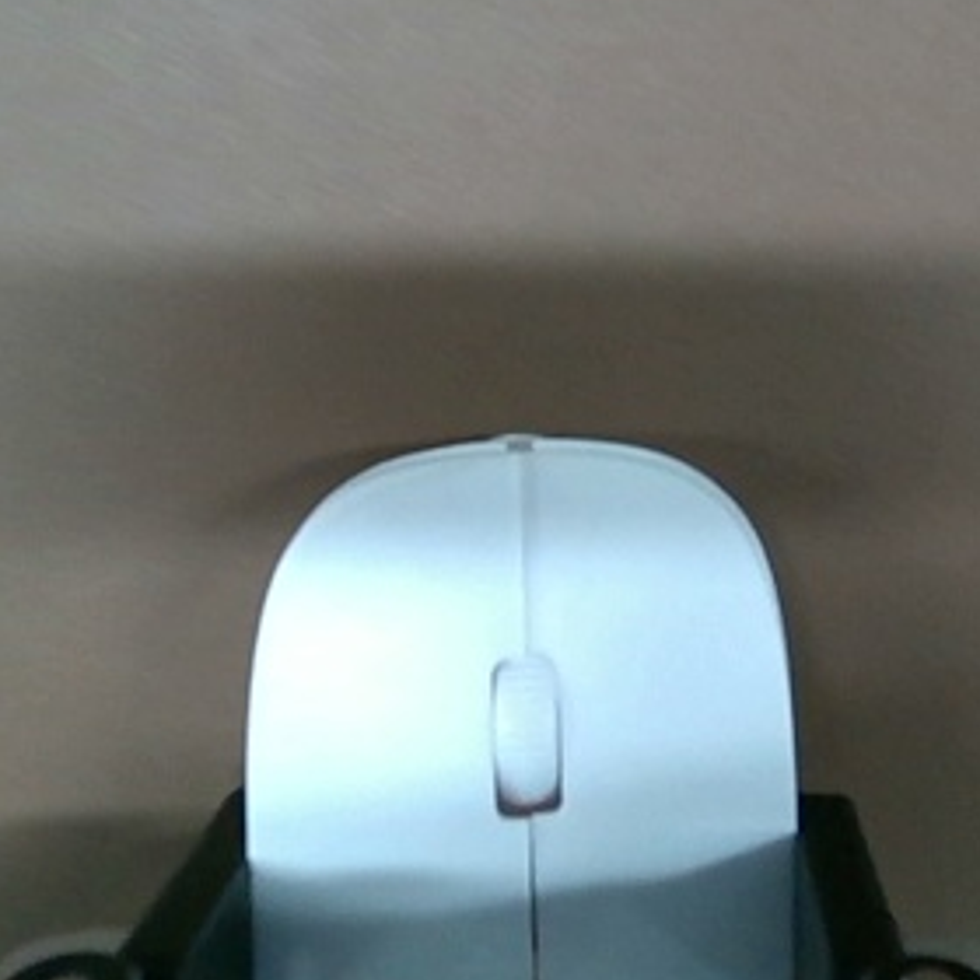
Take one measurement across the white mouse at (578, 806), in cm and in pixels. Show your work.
Physical size ≈ 5.5 cm
Endpoints: (250, 806), (792, 806)
Size in pixels = 792 − 250 = 542 px
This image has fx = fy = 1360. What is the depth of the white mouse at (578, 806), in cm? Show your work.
Distance from the camera = focal length × physical size / size in pixels = 1360 × 5.5 / 542 = 13.8 cm
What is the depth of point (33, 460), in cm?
14.6
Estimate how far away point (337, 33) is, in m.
0.142
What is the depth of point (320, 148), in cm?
14.4
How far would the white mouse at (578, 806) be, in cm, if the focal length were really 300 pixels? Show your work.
Distance from the camera = focal length × physical size / size in pixels = 300 × 5.5 / 542 = 3.0 cm
